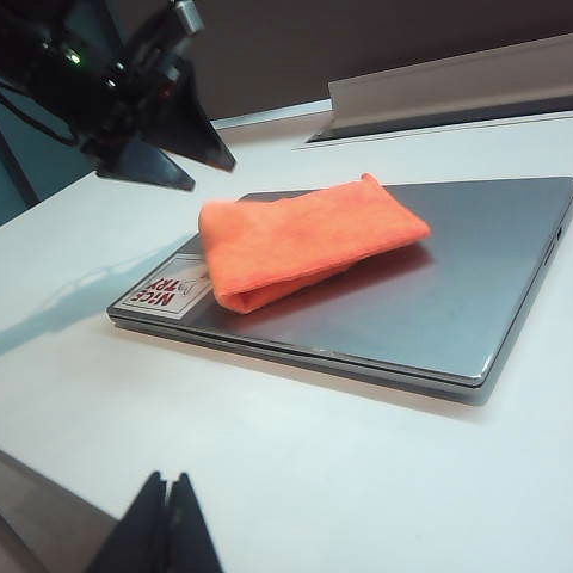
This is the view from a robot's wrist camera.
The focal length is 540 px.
(1) If the gripper and the laptop were listed in the camera's left-to-right order, would the laptop come last?
Solution: yes
(2) The gripper is over the orange rag and must go to the laptop. Which way across the image should it move, left or right?
Solution: right
